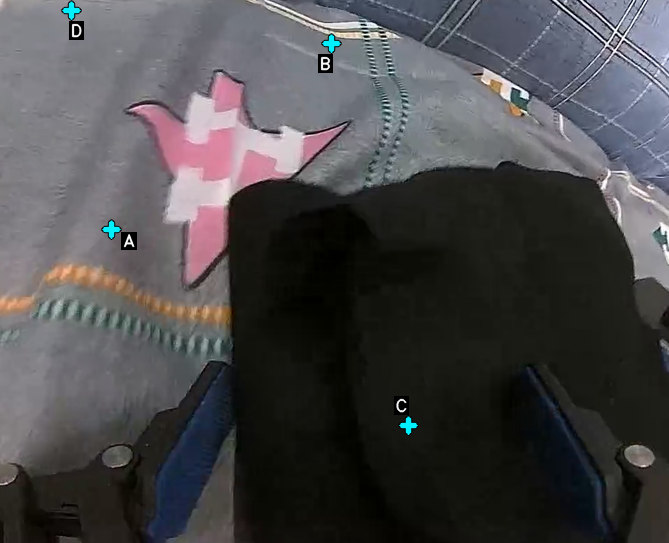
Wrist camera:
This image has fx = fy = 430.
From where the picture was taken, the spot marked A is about 12.1 cm away.
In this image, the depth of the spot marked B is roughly 22.2 cm.
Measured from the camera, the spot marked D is 14.4 cm away.
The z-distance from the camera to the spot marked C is 11.0 cm.
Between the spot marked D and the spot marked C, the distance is 21.4 cm.
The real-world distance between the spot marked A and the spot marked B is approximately 16.7 cm.
